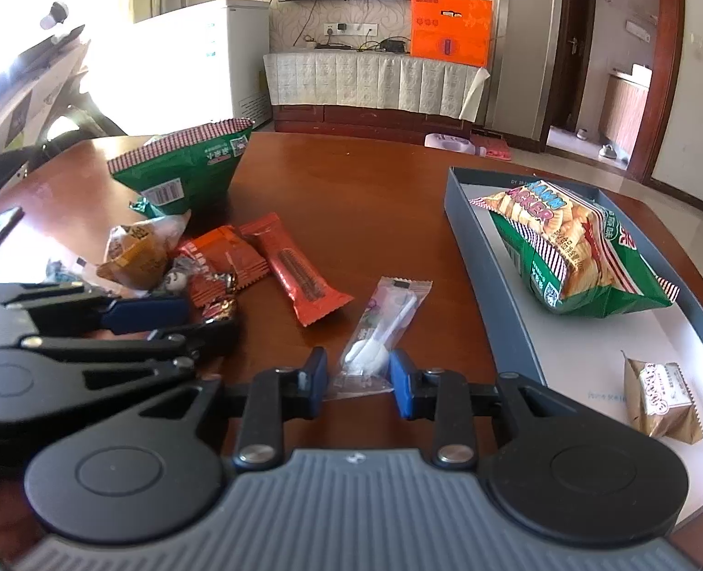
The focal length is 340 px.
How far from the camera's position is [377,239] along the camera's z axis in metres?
0.266

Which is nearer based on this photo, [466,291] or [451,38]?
[466,291]

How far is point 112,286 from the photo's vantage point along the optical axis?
210mm

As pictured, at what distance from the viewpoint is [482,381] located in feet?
0.553

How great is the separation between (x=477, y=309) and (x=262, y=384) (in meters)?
0.162

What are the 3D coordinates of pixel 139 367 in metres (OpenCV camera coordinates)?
(-0.073, 0.029, 0.098)

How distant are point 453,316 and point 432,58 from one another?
5.767 ft

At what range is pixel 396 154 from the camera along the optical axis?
411 mm

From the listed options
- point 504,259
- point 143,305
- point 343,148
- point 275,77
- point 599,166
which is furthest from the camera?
point 599,166

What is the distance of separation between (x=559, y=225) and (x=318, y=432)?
166 mm

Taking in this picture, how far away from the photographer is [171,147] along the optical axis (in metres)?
0.211

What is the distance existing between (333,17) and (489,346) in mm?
2303

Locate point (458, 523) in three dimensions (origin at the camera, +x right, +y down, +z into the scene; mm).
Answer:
(17, 39, 43)

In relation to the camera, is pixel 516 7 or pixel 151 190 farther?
pixel 516 7

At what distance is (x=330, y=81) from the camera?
5.340 ft

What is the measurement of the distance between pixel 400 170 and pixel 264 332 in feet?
0.863

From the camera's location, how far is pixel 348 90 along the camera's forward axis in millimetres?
1643

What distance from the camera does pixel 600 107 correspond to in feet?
7.946

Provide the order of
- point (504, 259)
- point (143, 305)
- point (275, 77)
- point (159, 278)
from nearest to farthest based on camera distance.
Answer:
point (143, 305) < point (159, 278) < point (504, 259) < point (275, 77)

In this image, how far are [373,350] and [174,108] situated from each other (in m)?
2.192

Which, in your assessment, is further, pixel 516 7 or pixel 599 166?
pixel 599 166

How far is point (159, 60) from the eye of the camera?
56.93 inches

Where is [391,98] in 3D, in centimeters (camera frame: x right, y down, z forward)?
(21.2, -100.7, 161.9)
